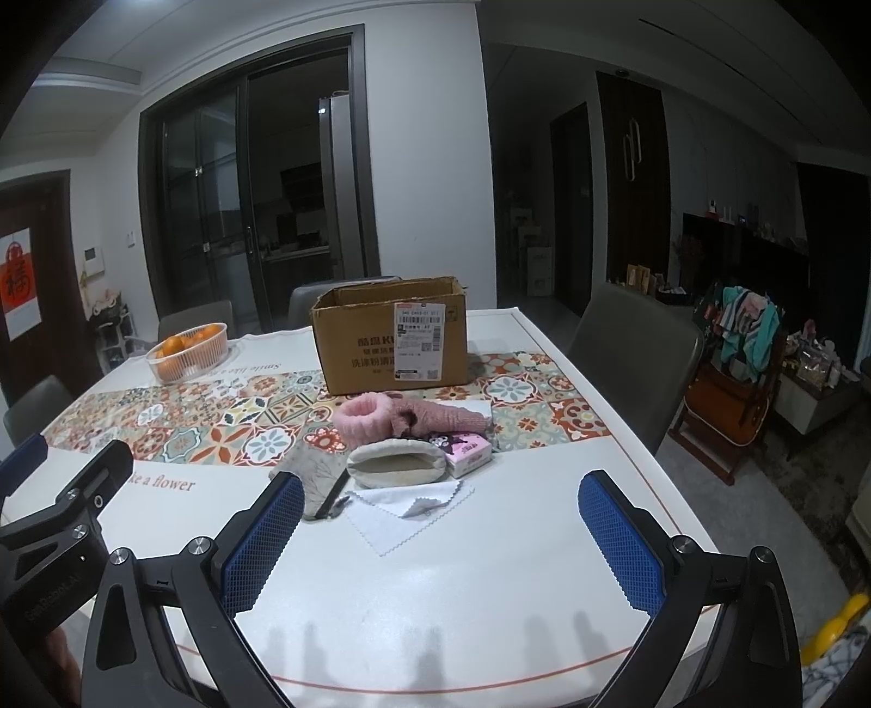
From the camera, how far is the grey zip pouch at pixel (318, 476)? 349 mm
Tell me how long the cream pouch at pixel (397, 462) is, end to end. 104 mm
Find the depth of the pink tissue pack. 354 mm
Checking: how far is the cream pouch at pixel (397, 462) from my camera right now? 353 mm
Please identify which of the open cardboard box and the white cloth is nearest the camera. The white cloth
